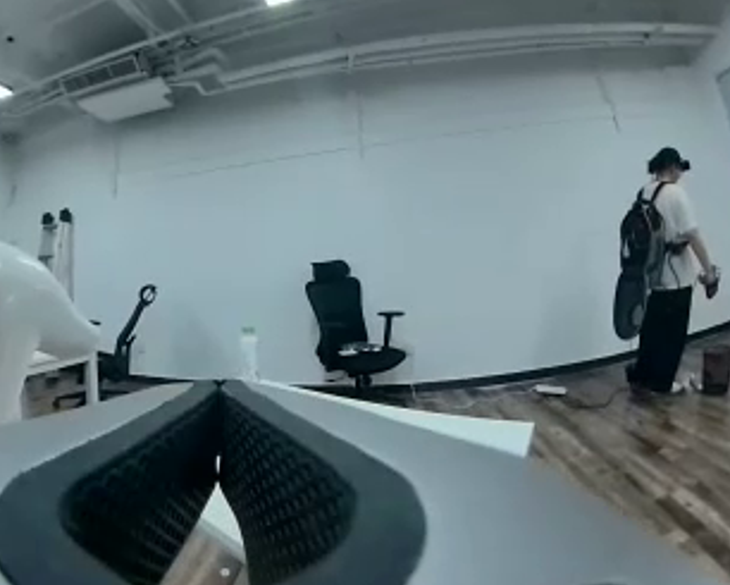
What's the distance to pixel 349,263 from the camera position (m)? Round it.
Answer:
3.1
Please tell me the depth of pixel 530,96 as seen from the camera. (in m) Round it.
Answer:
3.1
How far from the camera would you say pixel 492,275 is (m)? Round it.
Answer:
3.2
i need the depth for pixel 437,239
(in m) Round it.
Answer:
3.1
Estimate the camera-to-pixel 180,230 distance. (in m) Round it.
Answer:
3.0
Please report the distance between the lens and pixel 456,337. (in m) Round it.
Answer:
3.2
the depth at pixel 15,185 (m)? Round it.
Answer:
2.8
